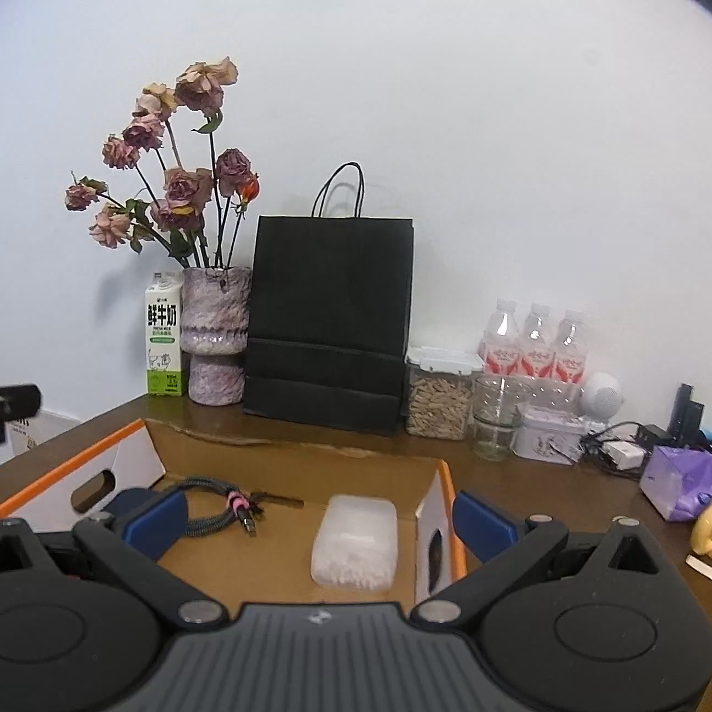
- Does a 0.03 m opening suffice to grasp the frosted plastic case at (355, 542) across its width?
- No
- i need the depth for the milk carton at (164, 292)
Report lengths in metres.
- 0.697 m
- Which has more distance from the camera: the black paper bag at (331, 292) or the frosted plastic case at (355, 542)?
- The black paper bag
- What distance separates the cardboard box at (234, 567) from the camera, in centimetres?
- 32.0 cm
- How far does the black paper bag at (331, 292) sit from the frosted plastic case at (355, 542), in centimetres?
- 40.8 cm
